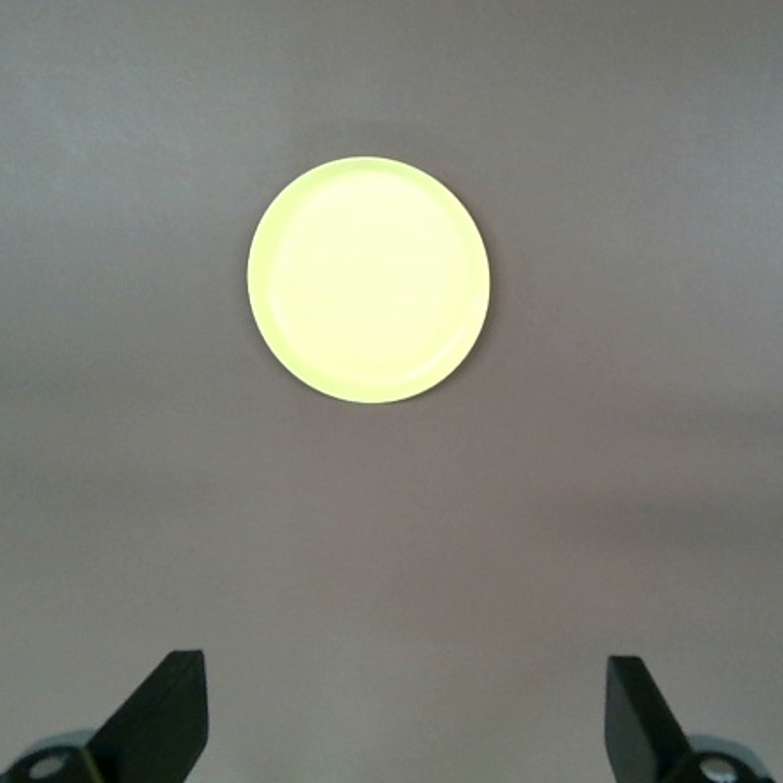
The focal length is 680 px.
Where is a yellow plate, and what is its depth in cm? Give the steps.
Position in the image: (370, 264)
Edge pixels: (368, 157), (368, 402)
Apparent span = 402 - 157 = 245 px
True span ~ 18.6 cm
Distance from the camera = focal length * true span / apparent span = 680 * 18.6 / 245 = 51.6 cm
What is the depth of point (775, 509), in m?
0.585
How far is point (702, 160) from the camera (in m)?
0.511
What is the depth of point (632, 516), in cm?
58.7
